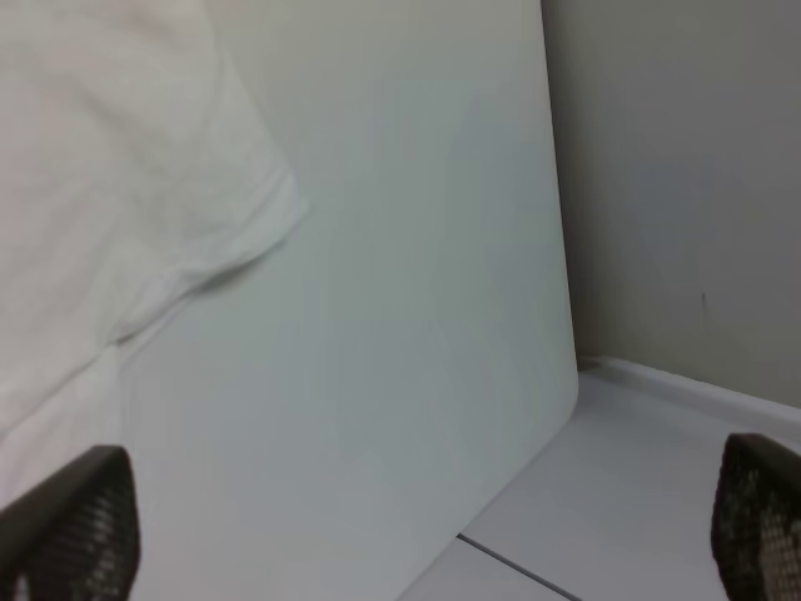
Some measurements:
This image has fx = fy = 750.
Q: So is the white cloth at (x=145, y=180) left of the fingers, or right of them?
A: left
